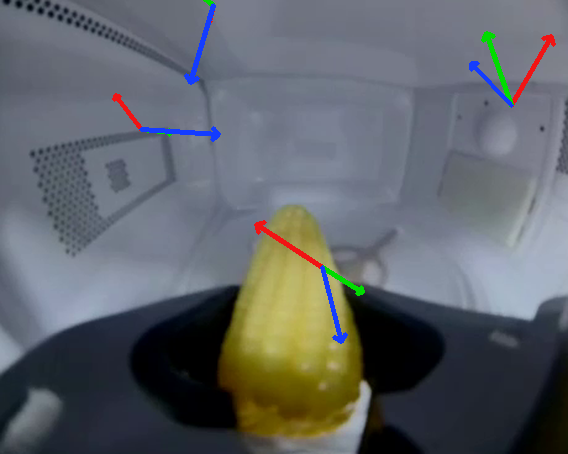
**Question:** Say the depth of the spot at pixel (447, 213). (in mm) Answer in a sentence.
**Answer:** I'd say 178 millimeters.

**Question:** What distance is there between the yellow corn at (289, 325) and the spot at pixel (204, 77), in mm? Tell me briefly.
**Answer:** 252 millimeters or so.

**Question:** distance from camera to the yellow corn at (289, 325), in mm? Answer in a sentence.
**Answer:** Its depth is about 74 millimeters.

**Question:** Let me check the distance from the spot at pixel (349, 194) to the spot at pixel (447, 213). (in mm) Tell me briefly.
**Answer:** 135 millimeters or so.

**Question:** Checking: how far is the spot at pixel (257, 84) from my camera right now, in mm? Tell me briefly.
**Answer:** Approximately 184 millimeters.

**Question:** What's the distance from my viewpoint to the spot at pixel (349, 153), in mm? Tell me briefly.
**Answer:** 241 millimeters, roughly.

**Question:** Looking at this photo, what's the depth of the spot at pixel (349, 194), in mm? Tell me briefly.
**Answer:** Roughly 266 millimeters from the viewpoint.

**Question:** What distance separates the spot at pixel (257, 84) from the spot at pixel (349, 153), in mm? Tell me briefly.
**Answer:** Approximately 155 millimeters.

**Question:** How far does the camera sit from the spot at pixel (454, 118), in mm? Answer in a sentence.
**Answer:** That's 141 millimeters.

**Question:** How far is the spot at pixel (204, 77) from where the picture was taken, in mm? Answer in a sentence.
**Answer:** The camera is 166 millimeters from the spot at pixel (204, 77).

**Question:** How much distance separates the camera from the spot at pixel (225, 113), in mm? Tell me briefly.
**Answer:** About 199 millimeters.

